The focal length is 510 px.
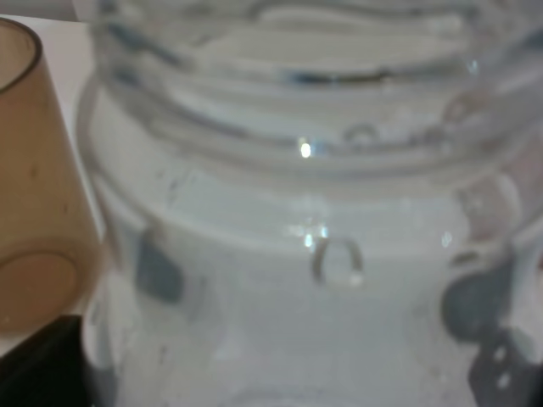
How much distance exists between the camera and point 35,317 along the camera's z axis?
0.18m

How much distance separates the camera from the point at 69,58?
347mm

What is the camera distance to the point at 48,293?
0.597 feet

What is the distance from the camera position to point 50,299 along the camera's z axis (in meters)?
0.18

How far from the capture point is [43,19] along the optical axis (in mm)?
399

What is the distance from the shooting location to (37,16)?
1.366ft
